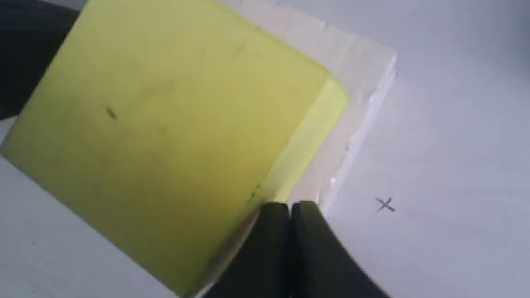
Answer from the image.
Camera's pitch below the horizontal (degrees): 74°
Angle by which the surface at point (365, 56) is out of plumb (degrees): 88°
